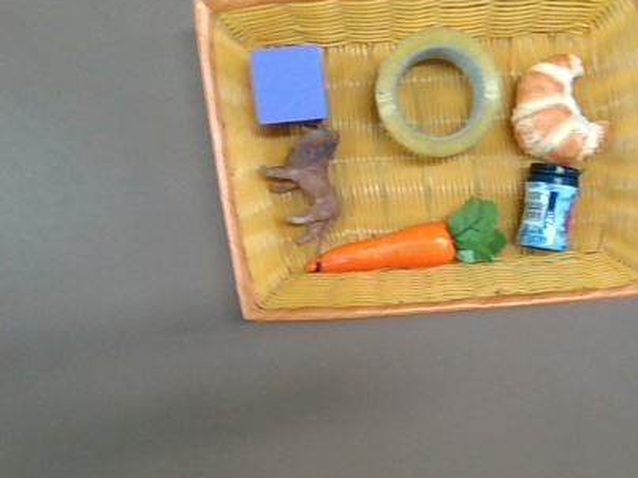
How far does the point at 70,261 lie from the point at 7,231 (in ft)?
0.223

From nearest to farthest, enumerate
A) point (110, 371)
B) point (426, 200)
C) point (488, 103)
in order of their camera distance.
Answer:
point (488, 103) → point (426, 200) → point (110, 371)

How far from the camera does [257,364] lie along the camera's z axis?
0.632 meters

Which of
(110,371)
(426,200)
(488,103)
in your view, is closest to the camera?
(488,103)

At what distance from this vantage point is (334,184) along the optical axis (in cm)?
60.6

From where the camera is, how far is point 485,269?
575 millimetres

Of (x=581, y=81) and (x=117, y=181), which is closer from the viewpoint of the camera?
(x=581, y=81)

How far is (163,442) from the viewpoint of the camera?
64.8cm

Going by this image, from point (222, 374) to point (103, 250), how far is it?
0.170 metres

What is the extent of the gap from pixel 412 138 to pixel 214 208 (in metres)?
0.208

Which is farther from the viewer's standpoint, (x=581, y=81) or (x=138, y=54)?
(x=138, y=54)

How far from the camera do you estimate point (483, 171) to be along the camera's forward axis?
592 millimetres

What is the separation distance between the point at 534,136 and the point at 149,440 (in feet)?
1.614

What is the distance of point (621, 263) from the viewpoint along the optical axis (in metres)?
0.559

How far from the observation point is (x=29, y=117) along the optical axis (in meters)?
0.640

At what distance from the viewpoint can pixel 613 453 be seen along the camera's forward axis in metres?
0.597

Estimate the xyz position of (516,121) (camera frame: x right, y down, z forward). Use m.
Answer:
(0.182, -0.109, 0.557)

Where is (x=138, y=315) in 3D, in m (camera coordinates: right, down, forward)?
(-0.181, 0.079, 0.642)

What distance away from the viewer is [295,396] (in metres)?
0.630

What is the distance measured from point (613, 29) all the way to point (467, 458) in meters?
0.442

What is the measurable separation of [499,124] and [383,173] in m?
0.121

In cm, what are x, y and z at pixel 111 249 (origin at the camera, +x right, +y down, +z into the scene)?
(-20.4, 1.2, 64.0)

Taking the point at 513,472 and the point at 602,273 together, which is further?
the point at 513,472
